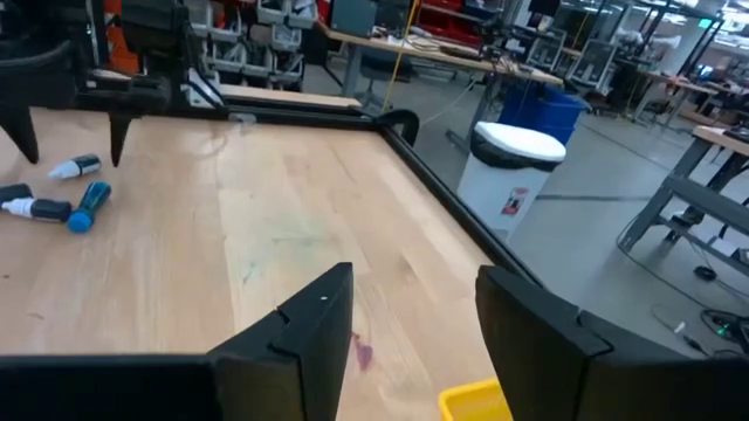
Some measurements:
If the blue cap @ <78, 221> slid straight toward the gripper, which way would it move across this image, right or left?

right

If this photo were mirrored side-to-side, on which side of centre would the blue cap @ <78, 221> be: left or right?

right

